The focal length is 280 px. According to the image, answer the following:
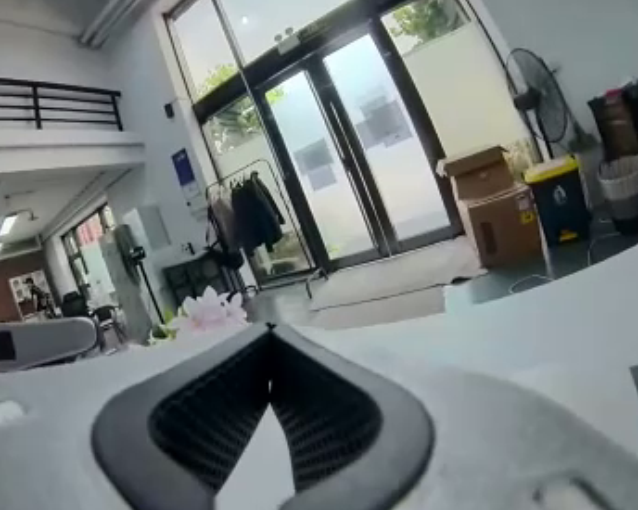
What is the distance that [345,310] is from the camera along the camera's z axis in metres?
2.370

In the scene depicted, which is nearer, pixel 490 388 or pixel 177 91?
pixel 490 388

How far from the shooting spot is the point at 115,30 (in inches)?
114.52

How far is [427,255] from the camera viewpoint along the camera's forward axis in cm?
273.1

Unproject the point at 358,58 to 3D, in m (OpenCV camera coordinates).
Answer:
(0.487, -2.010, 2.484)

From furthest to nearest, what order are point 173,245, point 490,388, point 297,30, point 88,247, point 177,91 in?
point 88,247, point 173,245, point 177,91, point 297,30, point 490,388

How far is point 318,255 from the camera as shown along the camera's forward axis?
3.345 metres

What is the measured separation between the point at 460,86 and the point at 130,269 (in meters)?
4.353

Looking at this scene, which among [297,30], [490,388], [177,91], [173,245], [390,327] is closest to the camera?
[490,388]

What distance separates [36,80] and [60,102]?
1.553 ft

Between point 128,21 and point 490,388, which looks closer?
point 490,388

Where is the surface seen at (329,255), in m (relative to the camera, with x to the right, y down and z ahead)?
(0.121, 0.004, 3.347)

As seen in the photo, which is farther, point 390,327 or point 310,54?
point 310,54

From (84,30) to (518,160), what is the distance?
20.463 feet

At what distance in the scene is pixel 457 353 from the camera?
14.79 inches

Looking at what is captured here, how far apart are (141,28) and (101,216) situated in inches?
144.64

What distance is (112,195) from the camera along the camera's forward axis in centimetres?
400.5

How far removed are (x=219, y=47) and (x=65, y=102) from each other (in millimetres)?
2393

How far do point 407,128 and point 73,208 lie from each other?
6.295m

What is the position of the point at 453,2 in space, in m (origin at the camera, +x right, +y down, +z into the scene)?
(1.470, -2.368, 2.000)

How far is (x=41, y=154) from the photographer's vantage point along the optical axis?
7.187 feet

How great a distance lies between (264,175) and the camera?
3085 mm

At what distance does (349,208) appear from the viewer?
10.111ft
